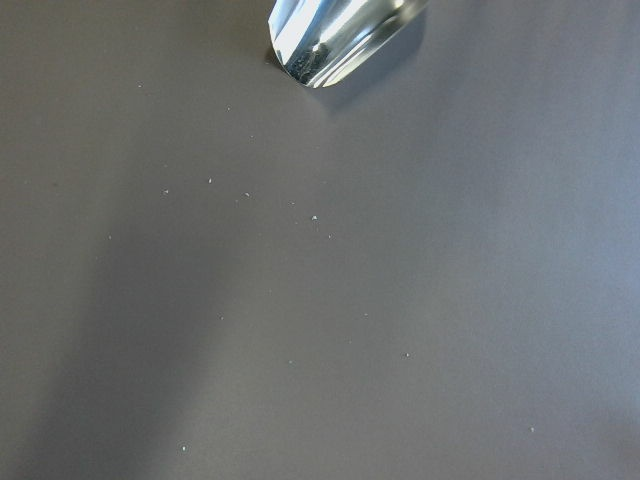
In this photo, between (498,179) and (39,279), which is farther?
(498,179)

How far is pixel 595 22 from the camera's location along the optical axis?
1.239 feet

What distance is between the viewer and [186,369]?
33.8cm

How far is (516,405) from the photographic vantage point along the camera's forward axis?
0.354 metres

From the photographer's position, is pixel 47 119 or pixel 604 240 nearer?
pixel 47 119

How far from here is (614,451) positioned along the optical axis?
35.8 centimetres

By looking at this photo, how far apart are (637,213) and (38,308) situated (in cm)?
46.6

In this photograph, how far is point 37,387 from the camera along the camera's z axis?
12.96 inches

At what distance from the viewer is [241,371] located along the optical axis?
1.117 ft

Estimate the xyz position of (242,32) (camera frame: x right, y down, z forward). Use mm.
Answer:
(-60, -159, 356)

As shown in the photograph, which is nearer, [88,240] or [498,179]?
[88,240]

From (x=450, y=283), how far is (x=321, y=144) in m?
0.146

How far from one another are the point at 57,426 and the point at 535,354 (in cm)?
35.9

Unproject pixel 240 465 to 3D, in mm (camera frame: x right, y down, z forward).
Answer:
(-58, 166, 336)

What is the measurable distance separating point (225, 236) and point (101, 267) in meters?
0.092

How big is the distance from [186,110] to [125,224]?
97mm

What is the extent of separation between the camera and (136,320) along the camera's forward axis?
0.337 metres

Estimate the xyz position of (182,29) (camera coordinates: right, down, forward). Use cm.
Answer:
(-10.5, -16.0, 35.3)

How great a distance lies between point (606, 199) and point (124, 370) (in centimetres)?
39.4

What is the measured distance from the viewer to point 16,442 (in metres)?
0.326

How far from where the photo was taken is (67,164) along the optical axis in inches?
13.40
